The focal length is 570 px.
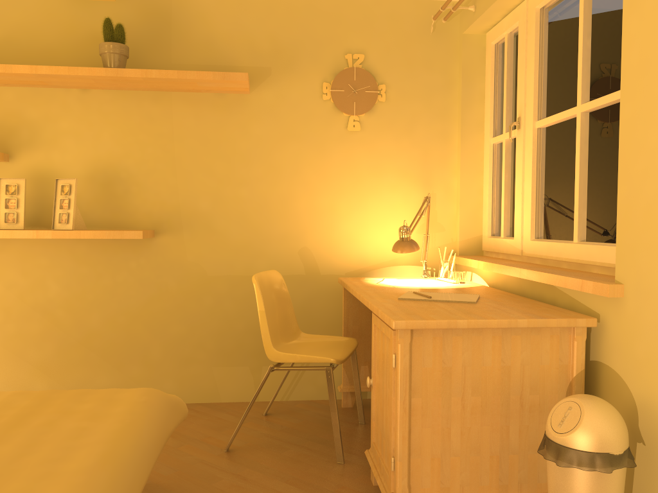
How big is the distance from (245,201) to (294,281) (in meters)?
0.53

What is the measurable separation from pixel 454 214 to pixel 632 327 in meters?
1.67

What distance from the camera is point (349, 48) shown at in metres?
3.22

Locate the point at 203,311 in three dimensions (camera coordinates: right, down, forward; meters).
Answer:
(-0.70, 0.36, 3.19)

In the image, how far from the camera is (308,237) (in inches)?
127

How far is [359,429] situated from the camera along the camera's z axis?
111 inches

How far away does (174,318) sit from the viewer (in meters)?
3.18

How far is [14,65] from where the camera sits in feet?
9.03

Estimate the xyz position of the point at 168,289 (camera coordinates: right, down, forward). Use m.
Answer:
(-0.89, 0.24, 3.17)

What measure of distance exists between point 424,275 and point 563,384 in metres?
1.35

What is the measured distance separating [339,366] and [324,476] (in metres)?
1.03

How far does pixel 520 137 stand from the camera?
9.10 feet

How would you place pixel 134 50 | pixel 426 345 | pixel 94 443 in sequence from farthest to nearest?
pixel 134 50 > pixel 426 345 > pixel 94 443

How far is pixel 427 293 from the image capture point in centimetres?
238

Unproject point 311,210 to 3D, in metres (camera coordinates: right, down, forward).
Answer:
(-0.10, -0.20, 3.23)

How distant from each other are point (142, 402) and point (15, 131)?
6.36 feet

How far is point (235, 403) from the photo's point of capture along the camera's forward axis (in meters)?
3.21

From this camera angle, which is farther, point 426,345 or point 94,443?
point 426,345

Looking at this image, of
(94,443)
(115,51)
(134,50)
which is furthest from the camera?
(134,50)

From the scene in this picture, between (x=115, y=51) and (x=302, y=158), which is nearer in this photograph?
(x=115, y=51)

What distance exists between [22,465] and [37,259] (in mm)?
1945

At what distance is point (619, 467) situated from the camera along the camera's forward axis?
152 centimetres
